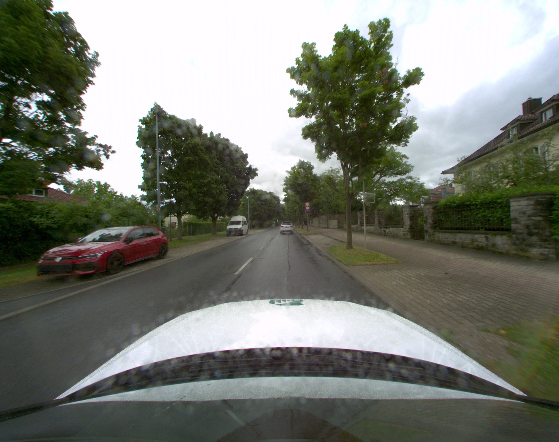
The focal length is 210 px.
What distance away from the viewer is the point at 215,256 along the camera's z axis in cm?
972

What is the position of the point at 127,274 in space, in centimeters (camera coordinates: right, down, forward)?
(-474, 163, 636)

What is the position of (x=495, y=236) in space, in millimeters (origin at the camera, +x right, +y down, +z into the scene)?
(7458, 589, 7354)

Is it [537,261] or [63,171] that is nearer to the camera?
[537,261]

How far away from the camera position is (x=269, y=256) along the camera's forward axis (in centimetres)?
931

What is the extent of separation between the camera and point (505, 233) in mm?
6986

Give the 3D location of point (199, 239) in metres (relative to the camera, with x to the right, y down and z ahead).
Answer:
(-8.02, 1.86, 19.96)

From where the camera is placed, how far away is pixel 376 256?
7.53 meters

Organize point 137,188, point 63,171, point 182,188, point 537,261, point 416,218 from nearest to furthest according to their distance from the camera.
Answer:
point 537,261
point 63,171
point 416,218
point 182,188
point 137,188

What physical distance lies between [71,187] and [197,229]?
25.9 meters

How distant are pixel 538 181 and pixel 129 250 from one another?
14200 millimetres

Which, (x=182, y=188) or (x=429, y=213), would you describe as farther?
(x=182, y=188)

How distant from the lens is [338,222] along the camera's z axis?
34.8 meters

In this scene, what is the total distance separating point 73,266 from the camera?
18.7 feet

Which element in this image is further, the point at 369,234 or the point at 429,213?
the point at 369,234

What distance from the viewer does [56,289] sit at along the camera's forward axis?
5.19m

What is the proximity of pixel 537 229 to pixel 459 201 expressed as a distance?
3.07 m

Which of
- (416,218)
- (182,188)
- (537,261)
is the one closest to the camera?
(537,261)

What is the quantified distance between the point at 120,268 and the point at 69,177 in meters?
3.95

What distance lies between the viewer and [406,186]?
24015 millimetres

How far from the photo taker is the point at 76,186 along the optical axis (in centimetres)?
716

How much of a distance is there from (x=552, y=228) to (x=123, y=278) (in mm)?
12528

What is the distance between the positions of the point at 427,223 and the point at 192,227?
94.3ft
